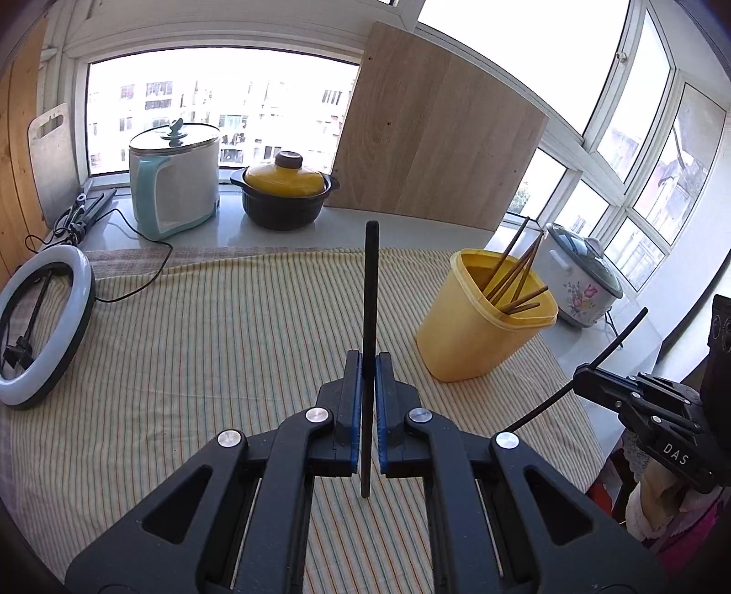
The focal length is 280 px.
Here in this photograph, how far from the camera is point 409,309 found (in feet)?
1.39

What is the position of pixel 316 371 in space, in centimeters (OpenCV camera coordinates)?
(-5.6, 9.3, 30.3)

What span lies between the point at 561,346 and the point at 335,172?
603mm

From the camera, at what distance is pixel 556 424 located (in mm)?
331

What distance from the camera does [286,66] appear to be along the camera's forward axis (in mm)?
427

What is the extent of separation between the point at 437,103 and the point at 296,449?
629 millimetres

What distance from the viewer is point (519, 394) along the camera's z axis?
0.36 meters

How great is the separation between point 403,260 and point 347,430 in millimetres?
452

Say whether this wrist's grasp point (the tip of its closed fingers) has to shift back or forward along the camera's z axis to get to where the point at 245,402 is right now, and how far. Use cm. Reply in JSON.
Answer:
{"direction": "forward", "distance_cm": 11.9}

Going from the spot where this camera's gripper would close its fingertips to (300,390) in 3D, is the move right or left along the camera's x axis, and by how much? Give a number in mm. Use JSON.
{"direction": "left", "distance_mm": 69}

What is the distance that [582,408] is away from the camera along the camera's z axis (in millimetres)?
370

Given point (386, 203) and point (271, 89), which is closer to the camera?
point (271, 89)

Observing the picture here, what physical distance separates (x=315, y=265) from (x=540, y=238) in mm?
333

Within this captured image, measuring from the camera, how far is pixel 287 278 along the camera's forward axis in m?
0.39

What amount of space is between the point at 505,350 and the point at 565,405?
0.758 feet

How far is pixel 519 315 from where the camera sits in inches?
13.62

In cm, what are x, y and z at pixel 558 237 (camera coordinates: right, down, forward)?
(43.7, -11.6, 52.6)

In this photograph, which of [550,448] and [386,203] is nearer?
[550,448]

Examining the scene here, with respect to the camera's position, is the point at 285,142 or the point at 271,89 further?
the point at 285,142

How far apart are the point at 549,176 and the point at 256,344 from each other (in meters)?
1.15

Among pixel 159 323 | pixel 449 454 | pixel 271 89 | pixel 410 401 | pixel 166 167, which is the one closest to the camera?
pixel 449 454

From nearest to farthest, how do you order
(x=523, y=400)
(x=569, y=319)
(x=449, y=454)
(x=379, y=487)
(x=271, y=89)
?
(x=449, y=454) < (x=379, y=487) < (x=523, y=400) < (x=271, y=89) < (x=569, y=319)

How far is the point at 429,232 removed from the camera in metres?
0.65

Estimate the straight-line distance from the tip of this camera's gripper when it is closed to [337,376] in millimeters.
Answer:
191

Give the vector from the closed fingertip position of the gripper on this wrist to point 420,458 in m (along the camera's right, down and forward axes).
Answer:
(0.015, 0.011, -0.065)

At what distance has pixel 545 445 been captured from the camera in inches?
11.80

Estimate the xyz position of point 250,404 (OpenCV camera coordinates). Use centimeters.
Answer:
(-11.6, 11.6, 25.0)
